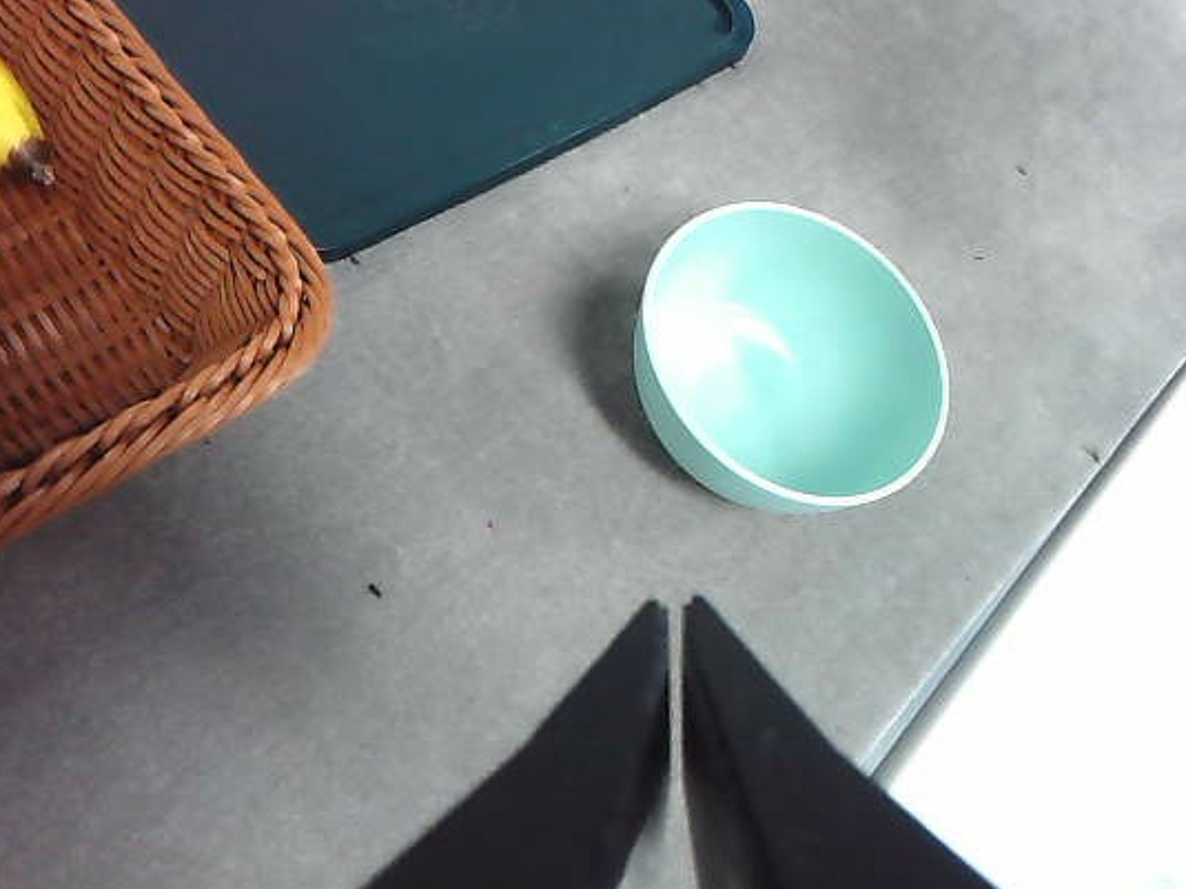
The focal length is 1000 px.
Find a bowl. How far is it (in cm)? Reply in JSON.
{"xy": [790, 362], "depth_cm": 41.7}
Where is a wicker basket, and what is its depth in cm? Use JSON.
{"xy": [151, 295], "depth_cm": 32.1}
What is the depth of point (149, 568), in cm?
30.0
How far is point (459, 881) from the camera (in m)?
0.069
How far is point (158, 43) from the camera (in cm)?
37.2
